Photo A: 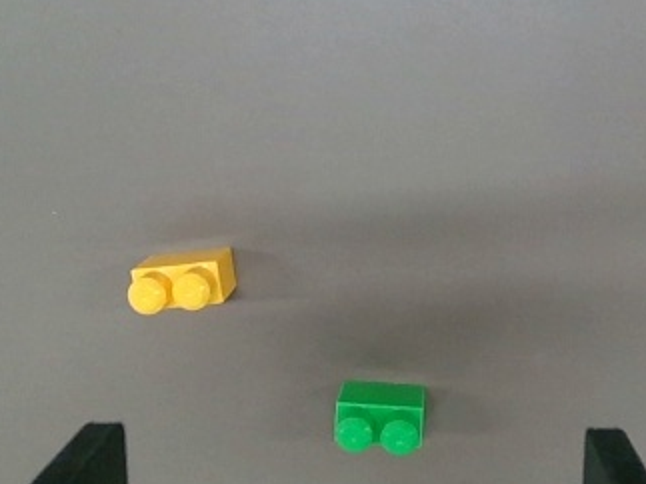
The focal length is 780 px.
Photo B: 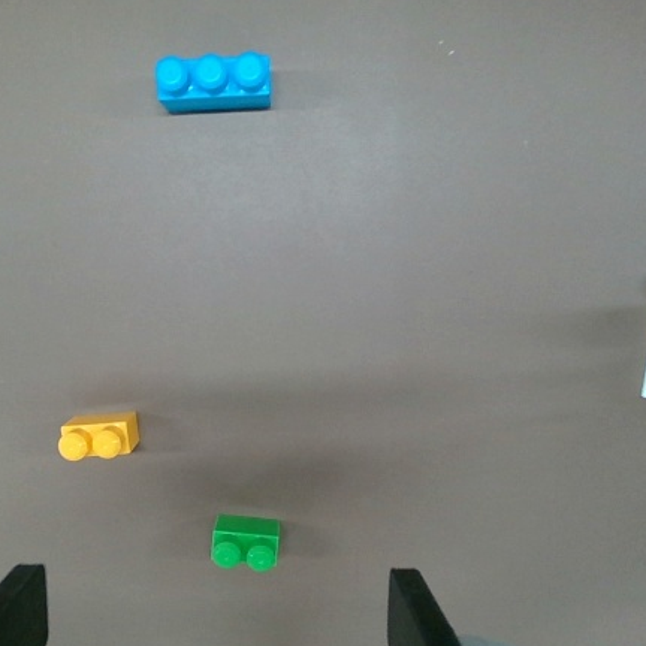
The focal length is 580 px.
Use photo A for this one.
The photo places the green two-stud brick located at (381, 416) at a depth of 544 millimetres.
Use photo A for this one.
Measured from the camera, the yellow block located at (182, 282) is 523 millimetres away.
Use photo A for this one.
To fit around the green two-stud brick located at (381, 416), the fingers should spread 63 millimetres.
